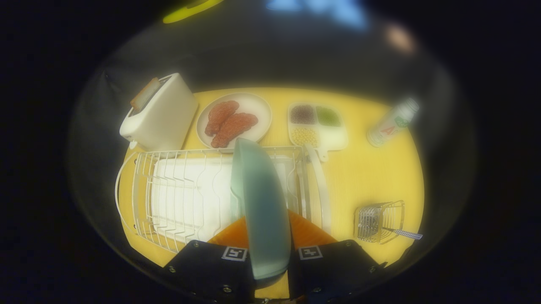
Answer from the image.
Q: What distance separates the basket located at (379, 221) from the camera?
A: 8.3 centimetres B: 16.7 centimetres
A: B
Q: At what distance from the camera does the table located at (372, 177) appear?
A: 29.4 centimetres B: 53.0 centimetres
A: A
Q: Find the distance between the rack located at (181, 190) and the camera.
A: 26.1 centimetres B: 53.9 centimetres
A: A
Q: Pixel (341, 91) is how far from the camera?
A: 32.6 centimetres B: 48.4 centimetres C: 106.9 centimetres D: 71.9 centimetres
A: B
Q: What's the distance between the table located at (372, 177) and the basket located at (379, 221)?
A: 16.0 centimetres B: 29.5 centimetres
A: A
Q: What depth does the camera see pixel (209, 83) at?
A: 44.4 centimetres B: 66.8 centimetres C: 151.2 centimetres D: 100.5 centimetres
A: A
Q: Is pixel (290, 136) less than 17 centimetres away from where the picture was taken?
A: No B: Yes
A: A
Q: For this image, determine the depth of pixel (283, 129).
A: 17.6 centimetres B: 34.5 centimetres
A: B
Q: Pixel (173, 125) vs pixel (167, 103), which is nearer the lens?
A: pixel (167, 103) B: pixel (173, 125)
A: A
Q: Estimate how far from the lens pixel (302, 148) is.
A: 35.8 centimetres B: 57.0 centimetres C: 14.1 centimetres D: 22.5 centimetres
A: D
